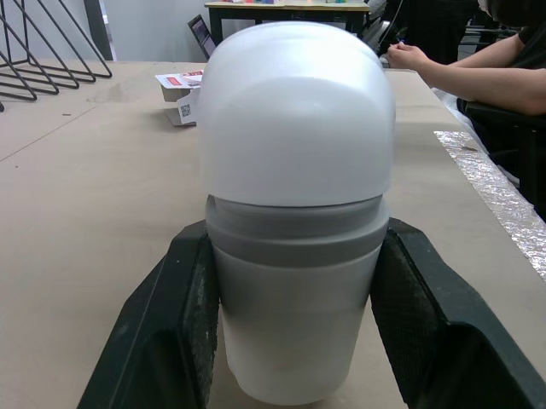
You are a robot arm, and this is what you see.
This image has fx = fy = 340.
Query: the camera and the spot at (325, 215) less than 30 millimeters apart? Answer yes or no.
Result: No.
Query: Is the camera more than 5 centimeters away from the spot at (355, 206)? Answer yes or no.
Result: Yes.
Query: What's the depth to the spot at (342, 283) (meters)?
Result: 0.073 meters.
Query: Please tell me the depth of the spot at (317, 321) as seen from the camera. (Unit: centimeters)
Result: 7.8 centimeters.
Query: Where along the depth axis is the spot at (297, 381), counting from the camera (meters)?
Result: 0.091 meters.
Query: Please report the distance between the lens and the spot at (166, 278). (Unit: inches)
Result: 2.6 inches.
